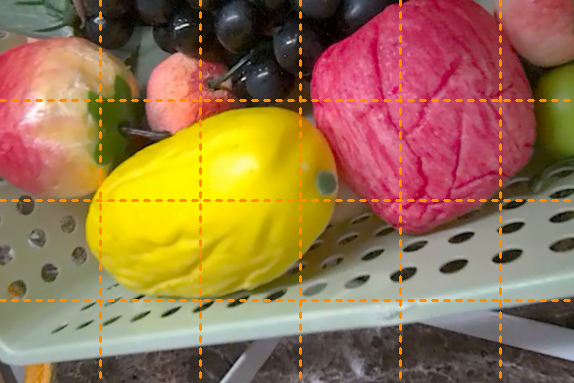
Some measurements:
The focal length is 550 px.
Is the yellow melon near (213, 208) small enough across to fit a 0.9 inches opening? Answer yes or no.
no
